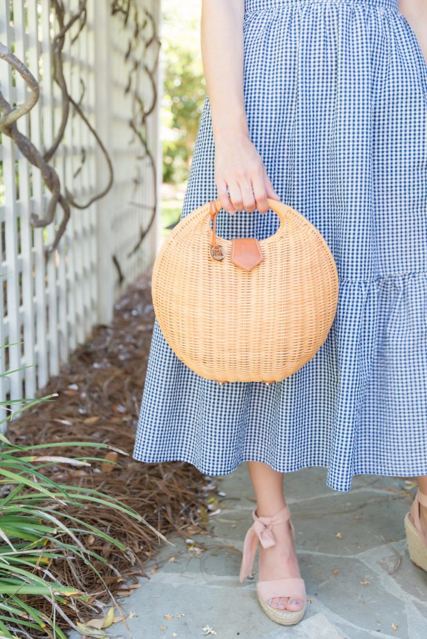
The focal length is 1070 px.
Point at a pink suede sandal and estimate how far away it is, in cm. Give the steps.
Location: (271, 585)
Edges: (255, 508), (286, 624)
Span in pixels = √((286 − 255)² + (624 − 508)²) = 120 px
Actual span ≈ 20.8 cm
Depth = focal length × actual span ÷ span in pixels = 1070 × 20.8 ÷ 120 = 185.5 cm
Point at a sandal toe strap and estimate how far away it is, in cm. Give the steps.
Location: (282, 588)
Edges: (256, 589), (304, 587)
Span in pixels = √((304 − 256)² + (589 − 587)²) = 48 px
Actual span ≈ 8.4 cm
Depth = focal length × actual span ÷ span in pixels = 1070 × 8.4 ÷ 48 = 187.2 cm
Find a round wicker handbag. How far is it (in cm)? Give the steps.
Location: (245, 296)
Edges: (153, 292), (337, 300)
Span in pixels = √((337 − 153)² + (300 − 292)²) = 184 px
Actual span ≈ 27.7 cm
Depth = focal length × actual span ÷ span in pixels = 1070 × 27.7 ÷ 184 = 161.1 cm
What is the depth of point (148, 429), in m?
1.85
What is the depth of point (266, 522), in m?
1.89
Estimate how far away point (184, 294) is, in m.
1.62
